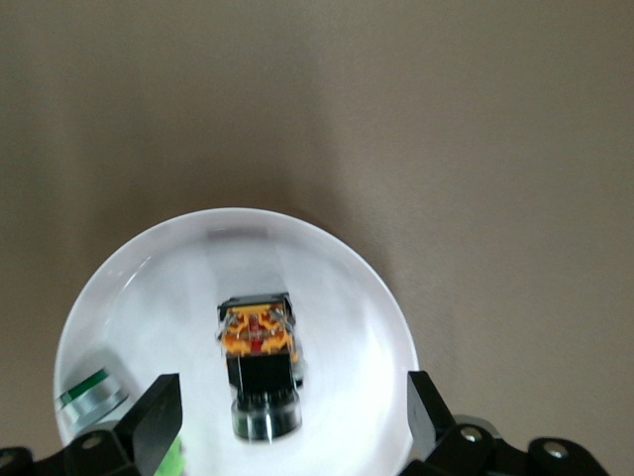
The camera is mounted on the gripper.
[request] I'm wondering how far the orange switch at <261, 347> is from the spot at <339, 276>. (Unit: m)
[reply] 0.052 m
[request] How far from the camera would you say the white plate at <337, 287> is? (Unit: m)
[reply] 0.199 m
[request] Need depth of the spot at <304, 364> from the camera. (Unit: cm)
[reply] 20.4 cm
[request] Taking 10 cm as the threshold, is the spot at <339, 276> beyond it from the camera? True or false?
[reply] True
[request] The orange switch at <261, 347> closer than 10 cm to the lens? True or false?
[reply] False
